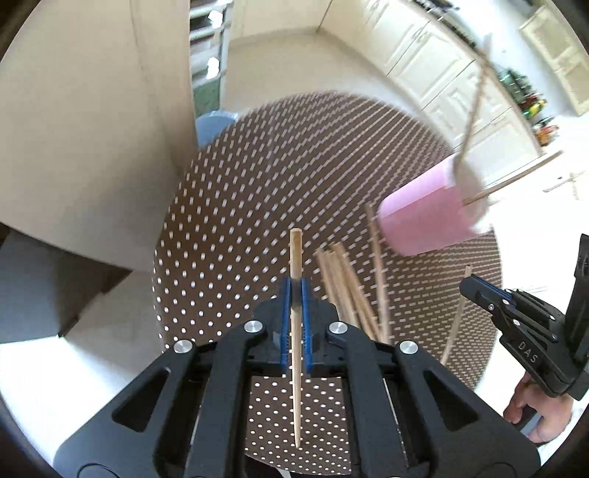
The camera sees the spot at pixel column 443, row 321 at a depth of 24.5 centimetres.
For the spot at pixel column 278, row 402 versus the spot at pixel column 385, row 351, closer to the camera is the spot at pixel column 385, row 351.
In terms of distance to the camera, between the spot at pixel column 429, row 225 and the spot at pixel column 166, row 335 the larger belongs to the spot at pixel column 429, row 225.
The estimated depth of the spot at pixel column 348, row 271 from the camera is 22.9 centimetres.
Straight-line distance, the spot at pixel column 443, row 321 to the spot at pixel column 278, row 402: 23.4 centimetres.
